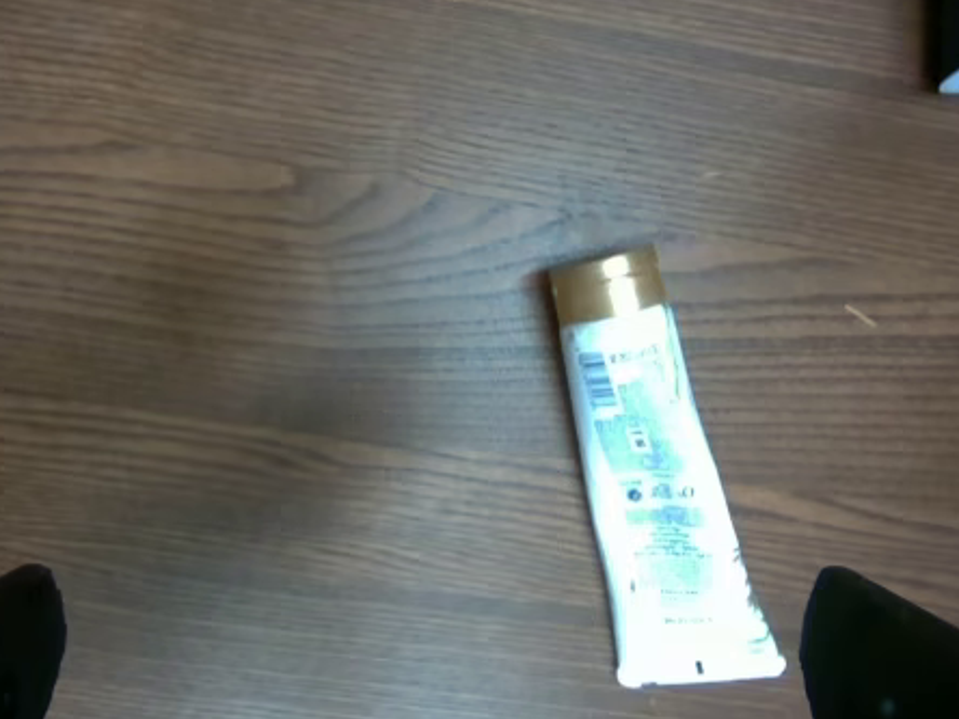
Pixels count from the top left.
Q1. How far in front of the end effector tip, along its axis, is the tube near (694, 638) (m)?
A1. It's 0.159 m.

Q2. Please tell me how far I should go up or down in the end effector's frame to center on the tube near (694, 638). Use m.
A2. You'd move 0.182 m down.

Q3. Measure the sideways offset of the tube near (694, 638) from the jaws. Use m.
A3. I'd say 0.124 m to the right.

